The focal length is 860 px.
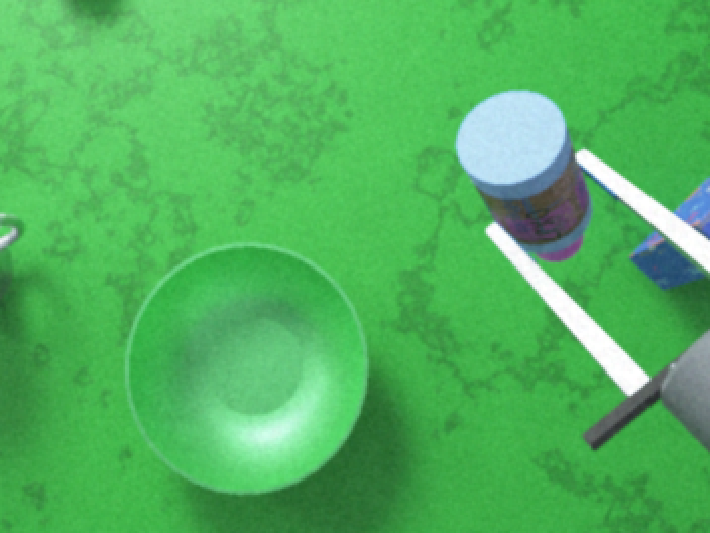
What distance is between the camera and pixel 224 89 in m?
0.76

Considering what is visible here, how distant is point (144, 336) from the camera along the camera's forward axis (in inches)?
27.36

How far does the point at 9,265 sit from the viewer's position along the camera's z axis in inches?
29.17

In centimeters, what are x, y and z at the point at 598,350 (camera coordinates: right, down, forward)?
(10.9, 3.7, 40.2)

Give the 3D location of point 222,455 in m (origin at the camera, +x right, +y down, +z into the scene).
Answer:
(-0.107, 0.150, 0.700)

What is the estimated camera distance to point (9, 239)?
2.368 ft

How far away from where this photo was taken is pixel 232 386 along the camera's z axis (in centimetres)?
72.6

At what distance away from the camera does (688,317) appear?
0.72 meters

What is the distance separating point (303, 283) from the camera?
0.71 meters

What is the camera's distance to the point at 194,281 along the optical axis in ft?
2.33

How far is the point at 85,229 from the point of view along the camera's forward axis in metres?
0.75
